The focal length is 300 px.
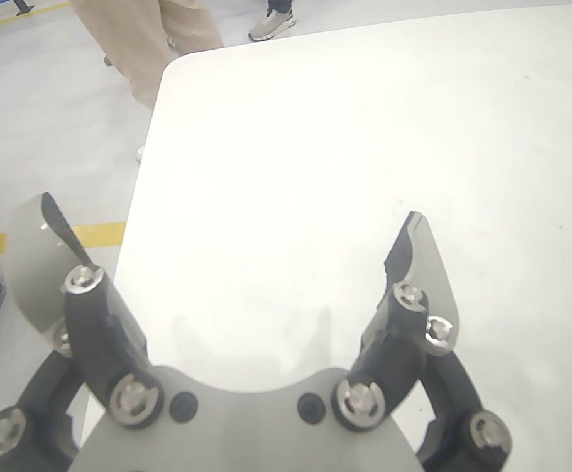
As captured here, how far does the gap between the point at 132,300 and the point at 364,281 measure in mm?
220

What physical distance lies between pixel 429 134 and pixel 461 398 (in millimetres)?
343

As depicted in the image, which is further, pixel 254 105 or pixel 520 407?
pixel 254 105

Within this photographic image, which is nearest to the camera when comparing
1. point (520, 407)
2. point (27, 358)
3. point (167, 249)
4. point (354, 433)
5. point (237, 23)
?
point (354, 433)

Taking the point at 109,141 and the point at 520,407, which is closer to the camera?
the point at 520,407

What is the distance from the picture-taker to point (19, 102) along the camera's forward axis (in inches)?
64.46

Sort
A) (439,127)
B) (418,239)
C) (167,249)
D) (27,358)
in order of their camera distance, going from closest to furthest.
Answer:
(418,239) < (167,249) < (439,127) < (27,358)

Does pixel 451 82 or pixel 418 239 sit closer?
pixel 418 239

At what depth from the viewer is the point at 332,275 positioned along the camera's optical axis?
28.8cm

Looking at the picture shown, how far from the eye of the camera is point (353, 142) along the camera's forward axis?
0.36 meters

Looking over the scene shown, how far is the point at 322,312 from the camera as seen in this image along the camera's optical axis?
0.900 feet

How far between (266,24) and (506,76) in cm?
163.6

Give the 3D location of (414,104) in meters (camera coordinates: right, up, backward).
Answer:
(0.166, 0.169, -0.386)

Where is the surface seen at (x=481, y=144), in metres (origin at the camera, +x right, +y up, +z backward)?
(0.220, 0.103, -0.348)

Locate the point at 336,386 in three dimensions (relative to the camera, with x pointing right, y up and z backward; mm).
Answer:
(10, -31, -67)

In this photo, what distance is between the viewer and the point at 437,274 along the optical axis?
0.10m

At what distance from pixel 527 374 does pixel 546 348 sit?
0.03m

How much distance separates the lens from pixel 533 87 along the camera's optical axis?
15.24 inches

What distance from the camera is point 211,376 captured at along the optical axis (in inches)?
10.01

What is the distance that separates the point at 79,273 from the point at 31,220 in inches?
0.89

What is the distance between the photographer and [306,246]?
30.3 centimetres

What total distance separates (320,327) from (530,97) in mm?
392

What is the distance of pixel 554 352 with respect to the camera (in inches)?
9.87
